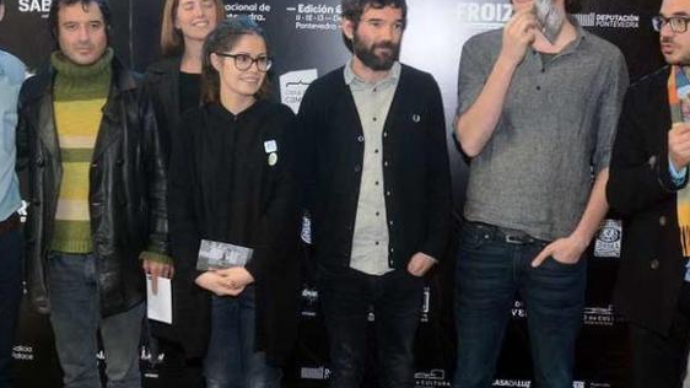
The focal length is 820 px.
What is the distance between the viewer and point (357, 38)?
9.32ft

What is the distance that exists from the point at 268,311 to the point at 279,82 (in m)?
1.32

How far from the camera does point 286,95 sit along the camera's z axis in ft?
12.1

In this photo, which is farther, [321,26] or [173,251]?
[321,26]

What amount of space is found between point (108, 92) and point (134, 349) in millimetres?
956

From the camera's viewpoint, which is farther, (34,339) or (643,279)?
(34,339)

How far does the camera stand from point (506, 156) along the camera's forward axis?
9.45 feet

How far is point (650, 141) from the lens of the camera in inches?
102

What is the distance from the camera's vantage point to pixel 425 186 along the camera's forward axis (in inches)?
115

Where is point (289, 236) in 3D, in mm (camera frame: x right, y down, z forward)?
(-187, 141, 2739)

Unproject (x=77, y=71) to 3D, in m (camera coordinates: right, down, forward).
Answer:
(-0.93, -0.42, 2.82)

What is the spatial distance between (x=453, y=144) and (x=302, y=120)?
1015mm

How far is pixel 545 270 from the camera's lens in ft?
9.35

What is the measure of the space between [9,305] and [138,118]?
0.83 m

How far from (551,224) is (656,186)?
43 cm

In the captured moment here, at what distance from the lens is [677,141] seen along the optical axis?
240 cm

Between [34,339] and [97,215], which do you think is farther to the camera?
[34,339]

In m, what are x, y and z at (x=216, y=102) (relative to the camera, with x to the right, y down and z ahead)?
(-0.43, -0.31, 2.76)

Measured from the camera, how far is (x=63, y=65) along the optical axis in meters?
2.83

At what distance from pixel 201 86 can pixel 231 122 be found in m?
0.19

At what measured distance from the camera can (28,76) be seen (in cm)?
302
